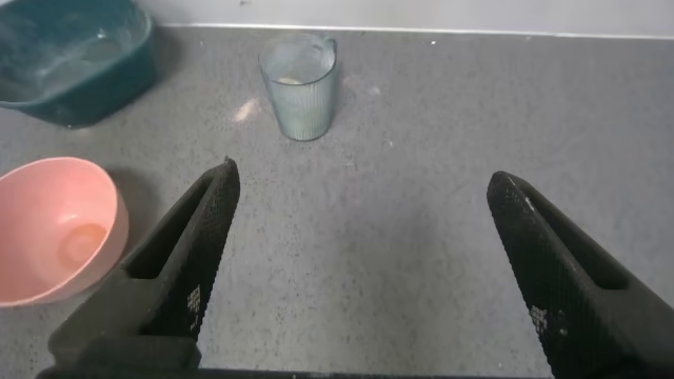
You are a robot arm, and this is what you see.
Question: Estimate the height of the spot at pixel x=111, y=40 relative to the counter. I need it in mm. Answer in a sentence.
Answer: It's 25 mm up.

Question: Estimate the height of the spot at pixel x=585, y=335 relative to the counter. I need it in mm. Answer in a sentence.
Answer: It's 283 mm up.

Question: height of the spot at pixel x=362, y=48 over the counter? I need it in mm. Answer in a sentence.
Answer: It's 0 mm up.

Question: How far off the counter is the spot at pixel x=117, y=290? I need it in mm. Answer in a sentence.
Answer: Its height is 291 mm.

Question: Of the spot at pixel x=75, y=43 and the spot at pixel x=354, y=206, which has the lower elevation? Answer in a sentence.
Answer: It's the spot at pixel x=354, y=206.

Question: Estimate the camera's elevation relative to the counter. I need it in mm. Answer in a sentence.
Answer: It's 363 mm up.

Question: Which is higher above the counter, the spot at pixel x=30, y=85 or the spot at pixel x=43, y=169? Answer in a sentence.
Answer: The spot at pixel x=43, y=169 is higher.

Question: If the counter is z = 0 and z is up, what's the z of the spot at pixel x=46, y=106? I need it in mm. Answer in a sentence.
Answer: It's 73 mm up.

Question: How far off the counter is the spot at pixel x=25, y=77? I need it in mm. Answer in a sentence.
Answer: It's 30 mm up.

